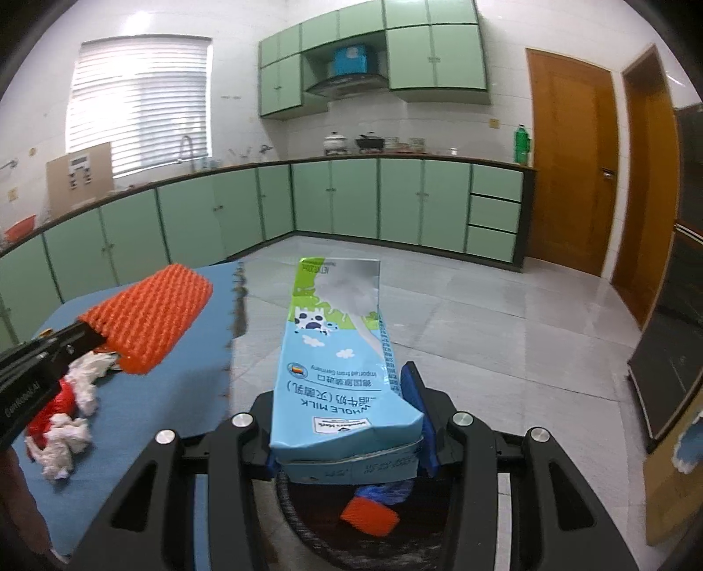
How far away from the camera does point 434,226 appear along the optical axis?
198.8 cm

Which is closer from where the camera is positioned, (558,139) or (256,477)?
(256,477)

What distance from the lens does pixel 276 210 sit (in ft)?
7.942

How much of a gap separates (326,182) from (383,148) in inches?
23.89

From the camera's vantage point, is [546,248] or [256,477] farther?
[546,248]

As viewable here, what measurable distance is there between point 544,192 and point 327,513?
2.624 m

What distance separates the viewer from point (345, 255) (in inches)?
82.39

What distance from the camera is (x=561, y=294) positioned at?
145.8cm

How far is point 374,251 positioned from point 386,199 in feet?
1.479

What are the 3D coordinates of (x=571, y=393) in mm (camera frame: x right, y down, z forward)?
(855, 370, 748)

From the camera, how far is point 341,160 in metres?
2.128

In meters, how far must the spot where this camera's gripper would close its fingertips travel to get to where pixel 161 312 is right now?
0.139

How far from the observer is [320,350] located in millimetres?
119

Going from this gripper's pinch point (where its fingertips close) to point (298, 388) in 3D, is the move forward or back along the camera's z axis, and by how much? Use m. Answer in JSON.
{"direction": "back", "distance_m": 0.034}

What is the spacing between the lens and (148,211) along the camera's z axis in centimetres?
134.7

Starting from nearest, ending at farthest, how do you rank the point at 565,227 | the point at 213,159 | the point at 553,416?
the point at 553,416 < the point at 565,227 < the point at 213,159

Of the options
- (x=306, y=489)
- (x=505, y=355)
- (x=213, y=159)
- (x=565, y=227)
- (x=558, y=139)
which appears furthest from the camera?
(x=213, y=159)

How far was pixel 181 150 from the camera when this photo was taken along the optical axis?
170.1 centimetres

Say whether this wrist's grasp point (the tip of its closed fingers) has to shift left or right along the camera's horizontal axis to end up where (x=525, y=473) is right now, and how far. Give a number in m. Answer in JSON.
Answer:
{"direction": "right", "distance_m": 0.049}

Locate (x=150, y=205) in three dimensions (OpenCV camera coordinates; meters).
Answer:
(-1.350, -0.627, 1.351)

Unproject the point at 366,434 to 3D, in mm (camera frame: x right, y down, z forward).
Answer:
(4, 41, 75)

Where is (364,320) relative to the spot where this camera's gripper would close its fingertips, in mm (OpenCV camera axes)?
(5, -25, 11)

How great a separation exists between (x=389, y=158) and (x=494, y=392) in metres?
1.820

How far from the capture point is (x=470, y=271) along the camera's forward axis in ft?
5.893

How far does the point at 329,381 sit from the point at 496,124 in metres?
2.627

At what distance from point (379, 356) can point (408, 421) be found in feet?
0.154
